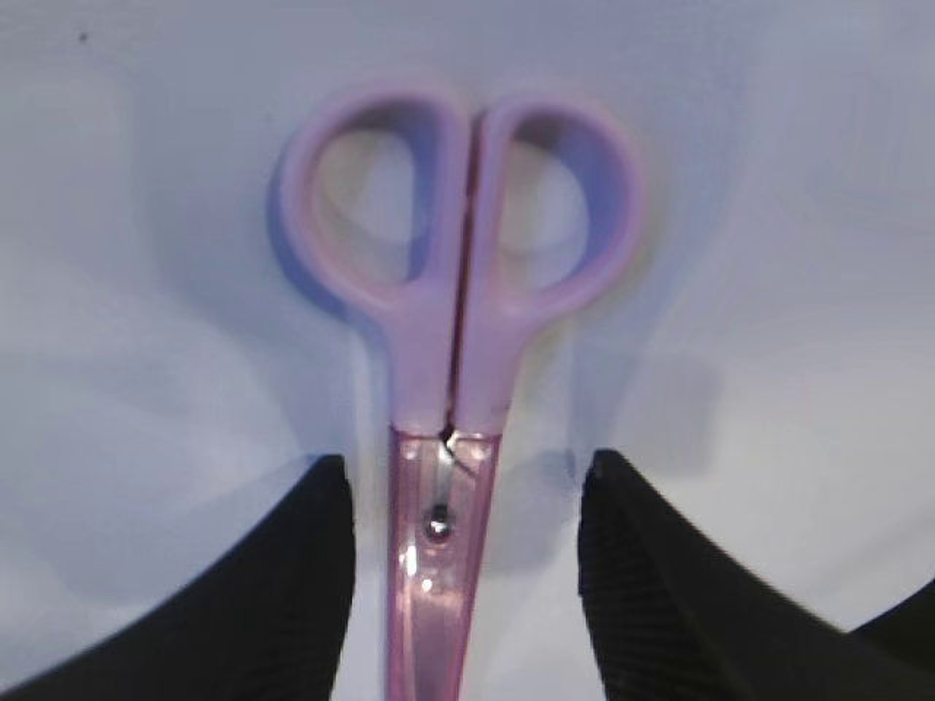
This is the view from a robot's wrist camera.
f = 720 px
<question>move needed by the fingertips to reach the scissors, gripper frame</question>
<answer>left: 0 millimetres, up: 26 millimetres and forward: 2 millimetres</answer>
